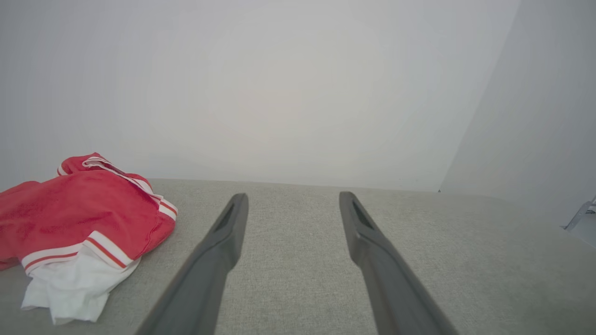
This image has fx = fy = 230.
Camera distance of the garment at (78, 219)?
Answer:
240 millimeters.
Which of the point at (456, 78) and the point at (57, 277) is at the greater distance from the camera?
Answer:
The point at (456, 78).
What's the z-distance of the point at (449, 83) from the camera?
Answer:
622 millimeters.
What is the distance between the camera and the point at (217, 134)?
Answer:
576 millimeters.
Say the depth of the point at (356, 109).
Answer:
610 millimeters.
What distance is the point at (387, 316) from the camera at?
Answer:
59 millimeters.
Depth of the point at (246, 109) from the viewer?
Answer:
561 millimeters.
